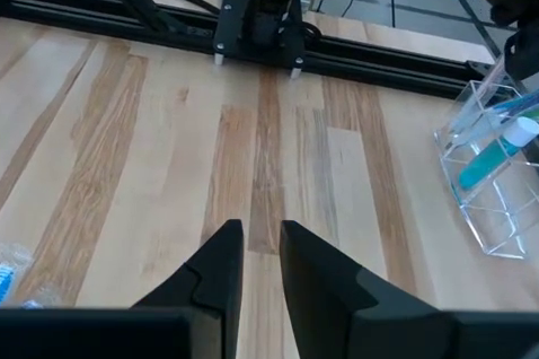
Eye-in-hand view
The TCP must translate sideways to align with the teal tube seen at (486, 160), by 26.6 cm right.
Depth-wise, along the approach, the teal tube seen at (486, 160) lies in front of the fingers by 27.3 cm.
